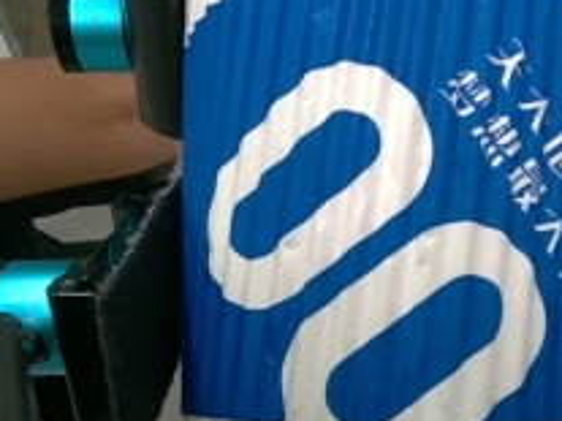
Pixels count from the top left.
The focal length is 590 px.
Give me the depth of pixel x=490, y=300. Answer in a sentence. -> It's about 2.7 in away.
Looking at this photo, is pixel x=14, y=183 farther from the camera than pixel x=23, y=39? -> nope
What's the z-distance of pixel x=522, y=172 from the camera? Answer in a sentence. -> Pixel x=522, y=172 sits about 2.7 in away.
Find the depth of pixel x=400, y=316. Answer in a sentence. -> Its depth is about 2.7 in.
